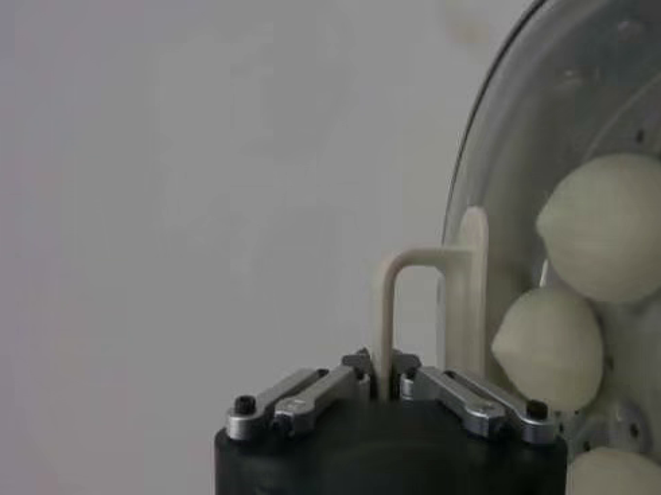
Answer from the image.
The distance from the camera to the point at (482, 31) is 54.2 centimeters.
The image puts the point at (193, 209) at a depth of 55.5 centimeters.
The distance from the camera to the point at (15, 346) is 55.0 centimeters.
